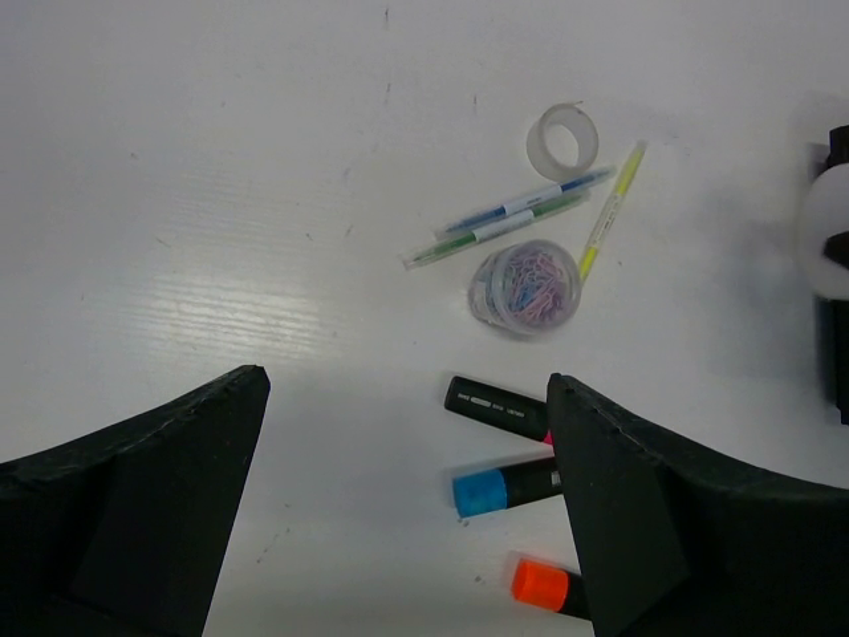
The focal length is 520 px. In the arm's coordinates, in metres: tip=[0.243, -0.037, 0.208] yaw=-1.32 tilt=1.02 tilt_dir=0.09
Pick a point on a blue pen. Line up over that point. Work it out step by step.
Blue pen: at (593, 178)
Spot straight below the gripper: (340, 382)
Offset right in the picture ≈ 0.187 m
Offset up in the picture ≈ 0.157 m
Picture right, in the arm's axes = (cos(yaw), sin(yaw)) = (cos(-1.32), sin(-1.32)) = (0.248, -0.969)
Picture up, in the arm's axes = (-sin(yaw), cos(yaw)) = (0.969, 0.248)
Move = offset right × picture right + offset up × picture up = 0.187 × (0.248, -0.969) + 0.157 × (0.969, 0.248) = (0.199, -0.142) m
Target = tip + move = (0.243, -0.037) + (0.199, -0.142) = (0.442, -0.179) m
Distance to move = √(0.199² + (-0.142)²) = 0.244 m
Lined up before moving (within 0.02 m)? 0.244 ≥ 0.02, so no
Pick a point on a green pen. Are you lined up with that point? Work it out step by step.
Green pen: at (561, 205)
Spot straight below the gripper: (340, 382)
Offset right in the picture ≈ 0.160 m
Offset up in the picture ≈ 0.133 m
Picture right, in the arm's axes = (cos(yaw), sin(yaw)) = (cos(-1.32), sin(-1.32)) = (0.248, -0.969)
Picture up, in the arm's axes = (-sin(yaw), cos(yaw)) = (0.969, 0.248)
Move = offset right × picture right + offset up × picture up = 0.160 × (0.248, -0.969) + 0.133 × (0.969, 0.248) = (0.169, -0.122) m
Target = tip + move = (0.243, -0.037) + (0.169, -0.122) = (0.412, -0.159) m
Distance to move = √(0.169² + (-0.122)²) = 0.208 m
Lined up (within 0.02 m)? 0.208 ≥ 0.02, so no
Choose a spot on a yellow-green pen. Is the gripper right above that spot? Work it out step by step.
Yellow-green pen: at (626, 178)
Spot straight below the gripper: (340, 382)
Offset right in the picture ≈ 0.215 m
Offset up in the picture ≈ 0.160 m
Picture right, in the arm's axes = (cos(yaw), sin(yaw)) = (cos(-1.32), sin(-1.32)) = (0.248, -0.969)
Picture up, in the arm's axes = (-sin(yaw), cos(yaw)) = (0.969, 0.248)
Move = offset right × picture right + offset up × picture up = 0.215 × (0.248, -0.969) + 0.160 × (0.969, 0.248) = (0.208, -0.169) m
Target = tip + move = (0.243, -0.037) + (0.208, -0.169) = (0.451, -0.206) m
Distance to move = √(0.208² + (-0.169)²) = 0.268 m
Lined up (within 0.02 m)? 0.268 ≥ 0.02, so no
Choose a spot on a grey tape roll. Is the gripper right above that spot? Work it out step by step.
Grey tape roll: at (567, 116)
Spot straight below the gripper: (340, 382)
Offset right in the picture ≈ 0.164 m
Offset up in the picture ≈ 0.203 m
Picture right, in the arm's axes = (cos(yaw), sin(yaw)) = (cos(-1.32), sin(-1.32)) = (0.248, -0.969)
Picture up, in the arm's axes = (-sin(yaw), cos(yaw)) = (0.969, 0.248)
Move = offset right × picture right + offset up × picture up = 0.164 × (0.248, -0.969) + 0.203 × (0.969, 0.248) = (0.237, -0.109) m
Target = tip + move = (0.243, -0.037) + (0.237, -0.109) = (0.480, -0.146) m
Distance to move = √(0.237² + (-0.109)²) = 0.261 m
Lined up (within 0.02 m)? 0.261 ≥ 0.02, so no
